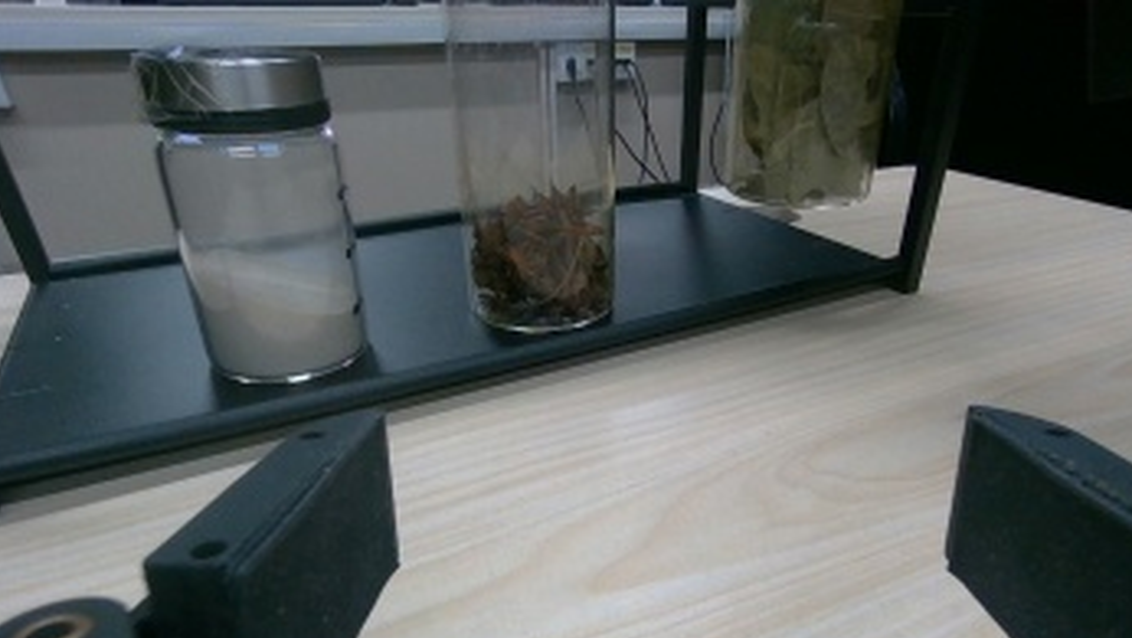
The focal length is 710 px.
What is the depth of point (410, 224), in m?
0.421
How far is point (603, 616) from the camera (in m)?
0.173
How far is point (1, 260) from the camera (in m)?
1.334
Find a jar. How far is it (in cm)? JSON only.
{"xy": [237, 106], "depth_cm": 21.3}
